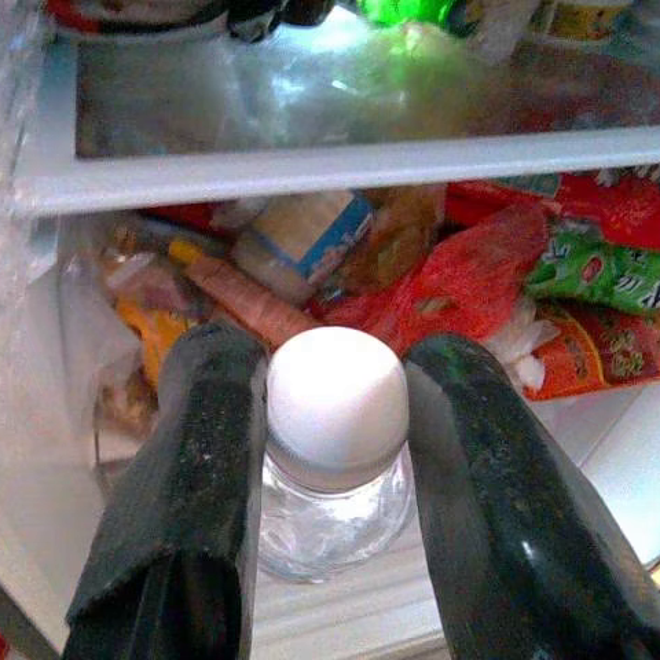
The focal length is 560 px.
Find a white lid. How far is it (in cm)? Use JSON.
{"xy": [337, 409], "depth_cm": 9.0}
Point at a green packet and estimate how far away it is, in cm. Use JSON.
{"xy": [630, 281], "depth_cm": 46.1}
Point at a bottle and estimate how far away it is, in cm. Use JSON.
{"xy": [337, 470], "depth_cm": 9.0}
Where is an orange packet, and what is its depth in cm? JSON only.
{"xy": [607, 349], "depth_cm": 48.8}
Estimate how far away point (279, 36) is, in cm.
49.3
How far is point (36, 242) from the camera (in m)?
0.267
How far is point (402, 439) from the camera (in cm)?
9.4
